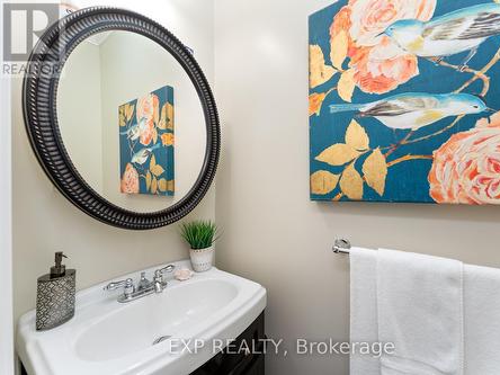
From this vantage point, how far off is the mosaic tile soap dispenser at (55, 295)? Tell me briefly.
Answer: The range from the camera to the mosaic tile soap dispenser at (55, 295) is 70.2 cm.
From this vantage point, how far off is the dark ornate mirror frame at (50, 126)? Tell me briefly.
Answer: The range from the camera to the dark ornate mirror frame at (50, 126) is 70.9 cm.
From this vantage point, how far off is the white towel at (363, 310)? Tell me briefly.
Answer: The range from the camera to the white towel at (363, 310) is 76.5 cm.
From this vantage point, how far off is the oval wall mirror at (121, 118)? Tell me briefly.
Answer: The range from the camera to the oval wall mirror at (121, 118) is 86.2 cm.
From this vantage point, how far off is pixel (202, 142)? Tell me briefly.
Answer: The range from the camera to pixel (202, 142) is 104.6 cm.
